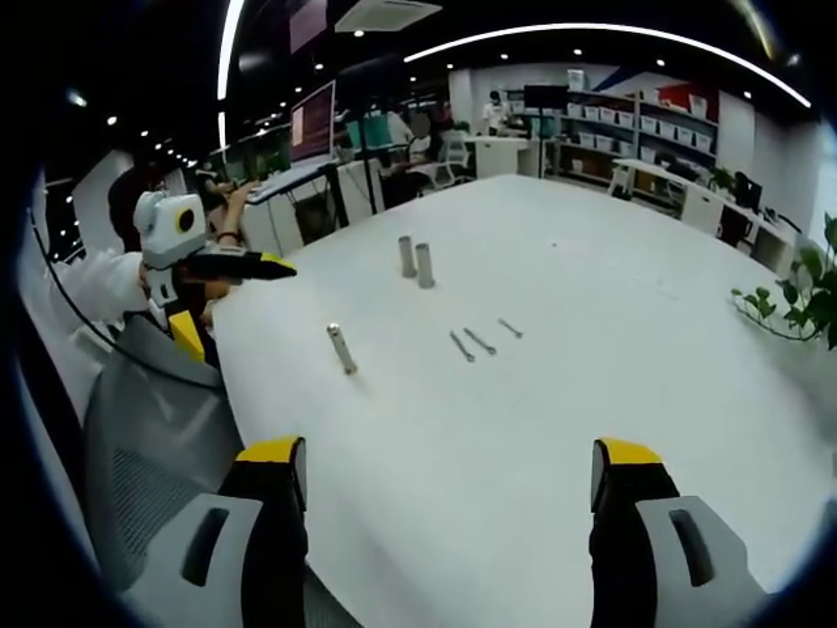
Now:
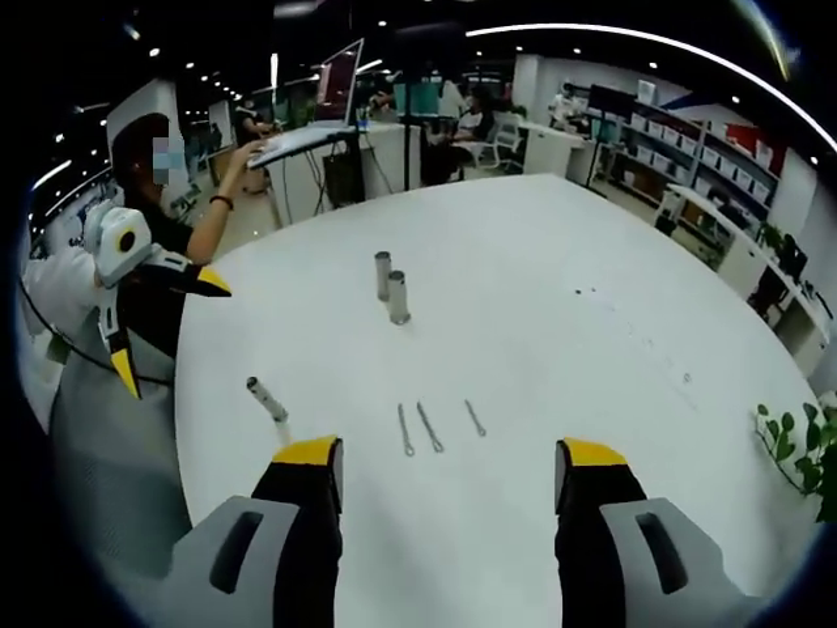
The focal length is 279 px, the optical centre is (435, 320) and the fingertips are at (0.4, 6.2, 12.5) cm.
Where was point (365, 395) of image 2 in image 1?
[420, 333]
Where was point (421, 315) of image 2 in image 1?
[444, 280]
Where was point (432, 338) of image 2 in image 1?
[457, 290]
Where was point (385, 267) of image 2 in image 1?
[407, 247]
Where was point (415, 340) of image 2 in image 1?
[444, 294]
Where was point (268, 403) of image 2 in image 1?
[343, 352]
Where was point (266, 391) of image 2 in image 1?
[342, 337]
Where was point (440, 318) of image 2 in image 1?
[457, 278]
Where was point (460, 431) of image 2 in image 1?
[503, 338]
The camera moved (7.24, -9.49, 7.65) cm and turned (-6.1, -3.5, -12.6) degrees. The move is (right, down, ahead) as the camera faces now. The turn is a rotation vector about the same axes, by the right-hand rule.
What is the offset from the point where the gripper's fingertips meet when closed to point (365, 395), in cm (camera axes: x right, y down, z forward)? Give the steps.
In image 1: (420, 333)
Lens distortion: small
Corrected for the turn = (420, 333) rotated by (6.1, 3.5, 12.6) degrees = (438, 302)
Parallax in y = 302 - 395 = -93 px
Pixels from centre = 302 - 320 = -18 px
Depth = (focal length * move down - pixels from centre * move ahead) / parallax = (279 * (-9.49) - (-18) * 7.65) / (-93) = (-2647.71 - (-137.7)) / (-93) = -2510.01 / (-93) = 27.0 cm
Right of the camera ~ -7.2 cm
Down from the camera ~ 7.7 cm
Offset = (right, down, depth) - fingertips = (-7.2, 7.7, 27.0) - (0.4, 6.2, 12.5) = (-7.6, 1.5, 14.5) cm
Would the fingertips close on that exact spot? no
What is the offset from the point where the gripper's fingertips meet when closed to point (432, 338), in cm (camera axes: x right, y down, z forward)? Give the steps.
In image 1: (457, 290)
Lens distortion: small
Corrected for the turn = (457, 290) rotated by (6.1, 3.5, 12.6) degrees = (484, 267)
Parallax in y = 267 - 338 = -71 px
Pixels from centre = 267 - 320 = -53 px
Depth = (focal length * move down - pixels from centre * move ahead) / parallax = (279 * (-9.49) - (-53) * 7.65) / (-71) = (-2647.71 - (-405.45)) / (-71) = -2242.26 / (-71) = 31.6 cm
Right of the camera = (x - centre x) * depth / focal length = (432 - 435) * 31.6 / 279 = -0.3 cm
Down from the camera = (y - centre y) * depth / focal length = (338 - 320) * 31.6 / 279 = 2.0 cm
Offset = (right, down, depth) - fingertips = (-0.3, 2.0, 31.6) - (0.4, 6.2, 12.5) = (-0.7, -4.2, 19.1) cm
Would the fingertips close on that exact spot? no
